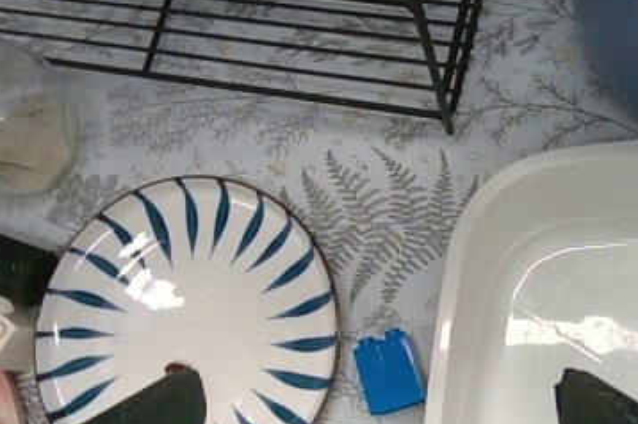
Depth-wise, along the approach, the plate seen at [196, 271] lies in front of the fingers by 8.5 inches.
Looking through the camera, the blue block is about 15.2 inches away.
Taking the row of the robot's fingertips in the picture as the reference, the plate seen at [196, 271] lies above it.
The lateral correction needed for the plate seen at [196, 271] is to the left.
